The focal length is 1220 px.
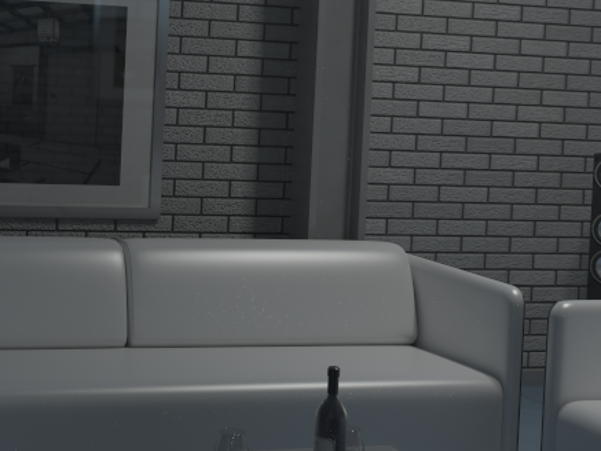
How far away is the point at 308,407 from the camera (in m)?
3.68

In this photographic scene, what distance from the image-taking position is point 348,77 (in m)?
4.88

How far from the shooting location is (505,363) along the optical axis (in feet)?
12.9

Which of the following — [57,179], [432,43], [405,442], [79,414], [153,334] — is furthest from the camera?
[432,43]

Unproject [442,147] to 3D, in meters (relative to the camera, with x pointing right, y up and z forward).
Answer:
(0.60, 0.34, 5.31)

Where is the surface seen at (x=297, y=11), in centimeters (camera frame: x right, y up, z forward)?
(-1, 88, 500)

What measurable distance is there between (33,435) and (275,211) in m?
1.91

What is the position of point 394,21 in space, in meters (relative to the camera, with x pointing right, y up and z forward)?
(0.39, 0.86, 5.16)

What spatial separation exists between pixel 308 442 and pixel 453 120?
2050 millimetres

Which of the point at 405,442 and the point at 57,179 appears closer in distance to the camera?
the point at 405,442

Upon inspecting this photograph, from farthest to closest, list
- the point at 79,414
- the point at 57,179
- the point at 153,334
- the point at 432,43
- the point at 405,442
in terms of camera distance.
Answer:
the point at 432,43
the point at 57,179
the point at 153,334
the point at 405,442
the point at 79,414

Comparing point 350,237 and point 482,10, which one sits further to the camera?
point 482,10

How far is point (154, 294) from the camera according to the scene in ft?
13.4

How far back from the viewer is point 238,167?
498 centimetres

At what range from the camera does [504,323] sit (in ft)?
12.9

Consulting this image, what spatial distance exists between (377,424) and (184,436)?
0.60m

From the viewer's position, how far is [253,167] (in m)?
5.01

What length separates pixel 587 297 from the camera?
204 inches

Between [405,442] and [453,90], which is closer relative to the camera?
[405,442]

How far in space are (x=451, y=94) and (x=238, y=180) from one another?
1022 millimetres

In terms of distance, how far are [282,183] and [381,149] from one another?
0.46 m

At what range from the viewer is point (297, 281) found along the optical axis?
169 inches

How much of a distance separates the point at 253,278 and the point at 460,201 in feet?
4.74
